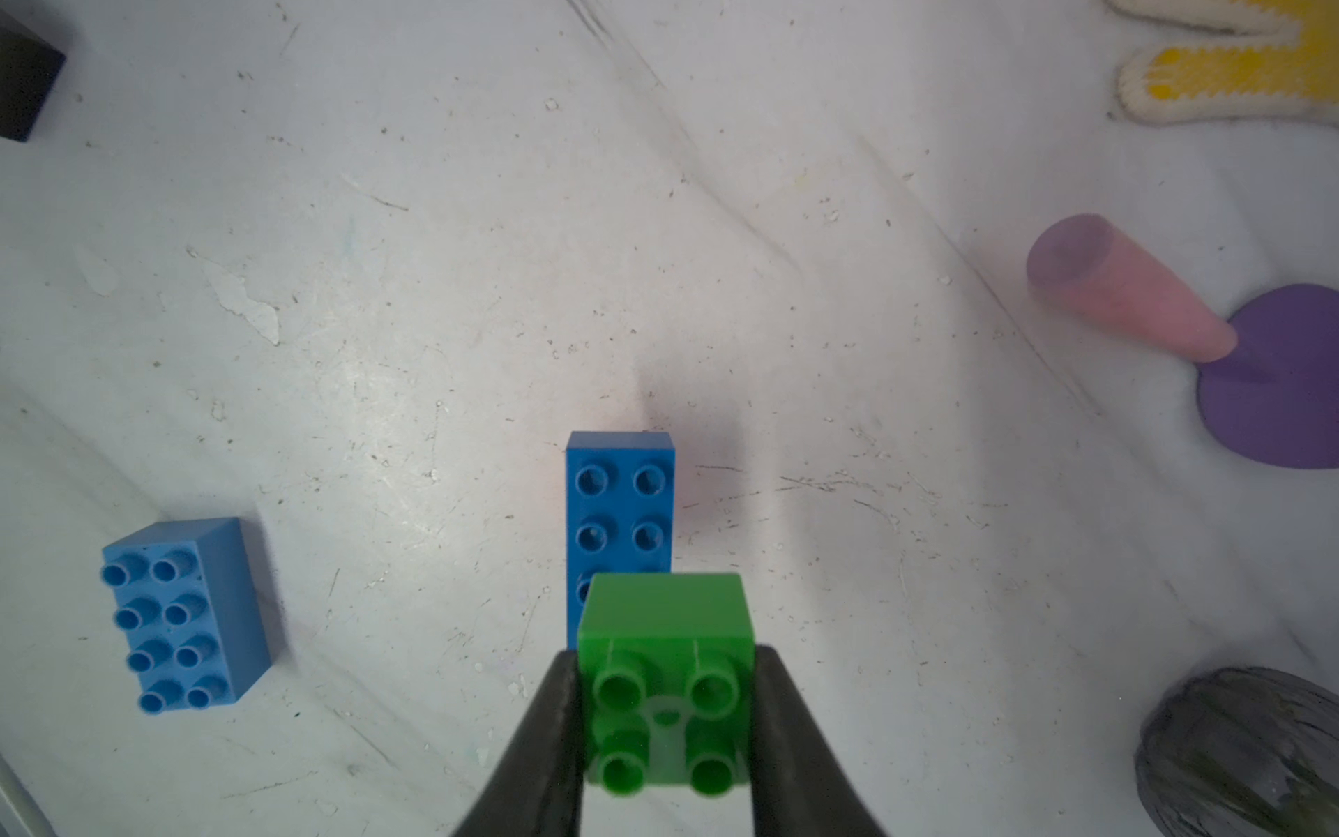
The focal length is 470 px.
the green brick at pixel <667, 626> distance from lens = 86 mm
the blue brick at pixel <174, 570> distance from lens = 166 mm
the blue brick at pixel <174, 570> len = 67 mm
